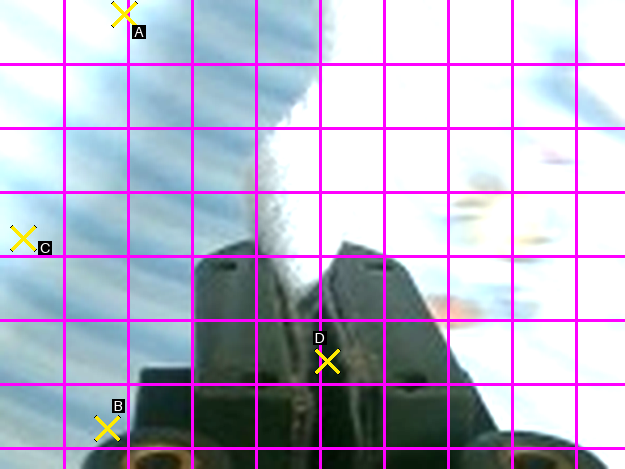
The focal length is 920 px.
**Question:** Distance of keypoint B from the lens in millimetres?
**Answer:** 178 millimetres

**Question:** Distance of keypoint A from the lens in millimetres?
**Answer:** 229 millimetres

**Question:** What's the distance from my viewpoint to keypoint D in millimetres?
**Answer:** 93 millimetres

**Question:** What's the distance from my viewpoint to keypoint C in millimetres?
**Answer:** 191 millimetres

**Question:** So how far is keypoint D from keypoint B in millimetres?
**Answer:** 99 millimetres

